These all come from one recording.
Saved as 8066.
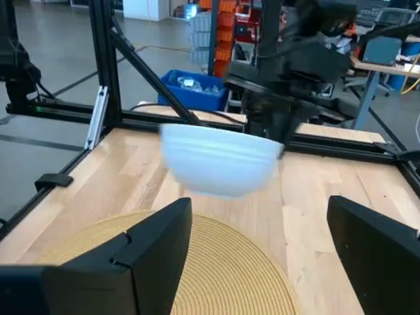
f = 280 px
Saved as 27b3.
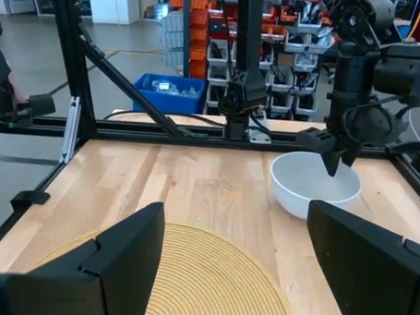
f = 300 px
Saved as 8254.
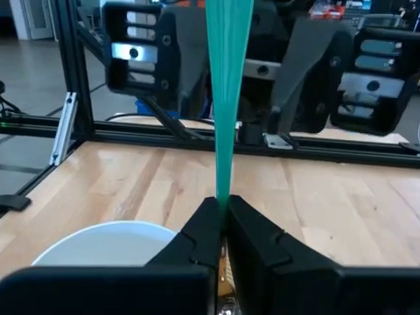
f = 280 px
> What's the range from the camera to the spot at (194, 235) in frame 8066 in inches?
17.8
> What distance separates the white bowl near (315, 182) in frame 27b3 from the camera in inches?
22.1
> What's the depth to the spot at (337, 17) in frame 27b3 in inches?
16.9
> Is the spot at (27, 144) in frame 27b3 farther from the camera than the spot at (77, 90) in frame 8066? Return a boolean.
false
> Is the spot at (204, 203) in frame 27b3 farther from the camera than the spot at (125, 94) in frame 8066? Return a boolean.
false
